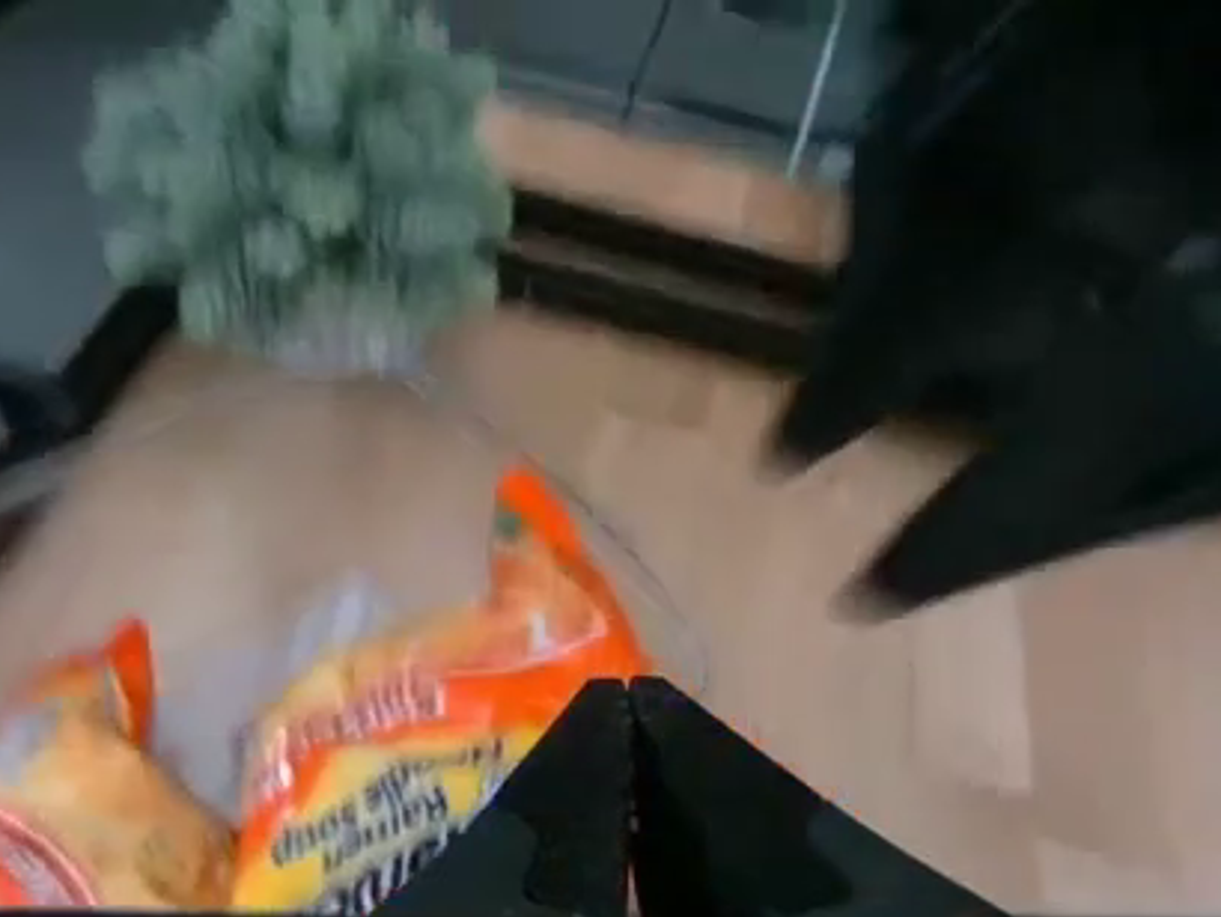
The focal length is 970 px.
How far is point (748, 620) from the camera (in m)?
0.383
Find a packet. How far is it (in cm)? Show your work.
Location: (397, 730)
Edge pixels: (235, 872), (587, 560)
Span in pixels = √((587 - 235)² + (872 - 560)²) = 470 px
Actual span ≈ 12.4 cm
Distance = focal length × actual span / span in pixels = 970 × 12.4 / 470 = 25.6 cm
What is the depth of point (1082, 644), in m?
0.400
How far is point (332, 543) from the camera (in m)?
0.377
